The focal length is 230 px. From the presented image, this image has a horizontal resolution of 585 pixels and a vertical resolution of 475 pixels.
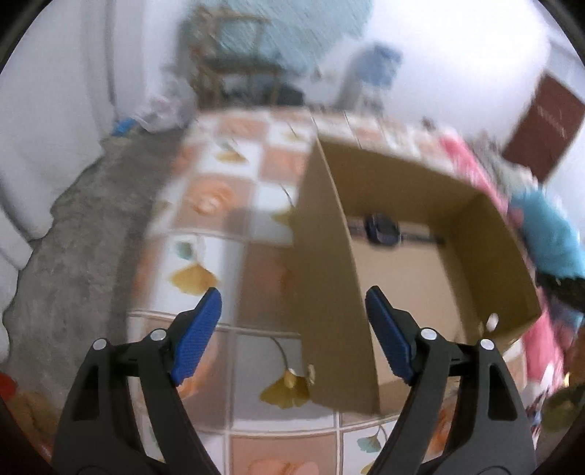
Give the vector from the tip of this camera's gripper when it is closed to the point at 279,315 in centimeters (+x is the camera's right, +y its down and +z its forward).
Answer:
(-1.3, 4.4, 7.2)

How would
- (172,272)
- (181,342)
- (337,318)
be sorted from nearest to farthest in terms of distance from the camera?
(181,342)
(337,318)
(172,272)

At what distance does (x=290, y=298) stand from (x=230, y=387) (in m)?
0.105

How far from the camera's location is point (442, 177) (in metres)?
0.240

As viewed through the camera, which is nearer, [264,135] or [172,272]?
[172,272]

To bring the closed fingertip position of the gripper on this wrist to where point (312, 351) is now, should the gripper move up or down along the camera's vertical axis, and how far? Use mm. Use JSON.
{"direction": "down", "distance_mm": 61}

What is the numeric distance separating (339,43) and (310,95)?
53.8 cm

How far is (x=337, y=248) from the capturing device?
0.456 ft

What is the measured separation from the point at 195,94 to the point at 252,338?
1.500 m

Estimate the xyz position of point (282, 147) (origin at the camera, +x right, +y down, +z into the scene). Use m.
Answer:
(-0.020, -0.146, 0.366)

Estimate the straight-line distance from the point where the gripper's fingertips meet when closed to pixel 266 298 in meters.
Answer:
0.089

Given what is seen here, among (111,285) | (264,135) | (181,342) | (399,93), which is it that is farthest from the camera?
(399,93)

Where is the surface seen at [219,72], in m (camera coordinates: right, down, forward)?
(-0.358, -0.770, 0.842)

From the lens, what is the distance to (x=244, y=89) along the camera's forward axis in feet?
4.598

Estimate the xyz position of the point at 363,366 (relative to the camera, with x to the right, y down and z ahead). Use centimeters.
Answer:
(3.5, 6.7, 9.4)

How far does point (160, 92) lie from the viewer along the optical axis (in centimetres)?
110.9

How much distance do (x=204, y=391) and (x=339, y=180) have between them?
0.249 metres

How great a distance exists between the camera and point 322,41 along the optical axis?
1243 millimetres

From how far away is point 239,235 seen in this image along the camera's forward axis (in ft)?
0.802

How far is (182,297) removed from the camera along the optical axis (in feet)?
0.617

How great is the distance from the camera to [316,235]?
181 mm

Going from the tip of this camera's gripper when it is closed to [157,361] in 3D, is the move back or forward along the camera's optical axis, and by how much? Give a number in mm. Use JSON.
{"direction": "back", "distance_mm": 75}

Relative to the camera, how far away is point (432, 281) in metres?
0.264

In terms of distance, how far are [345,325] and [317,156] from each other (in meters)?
0.140

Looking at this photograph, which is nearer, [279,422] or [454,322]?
[279,422]

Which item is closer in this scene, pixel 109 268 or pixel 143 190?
pixel 109 268

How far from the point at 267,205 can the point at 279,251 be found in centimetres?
6.8
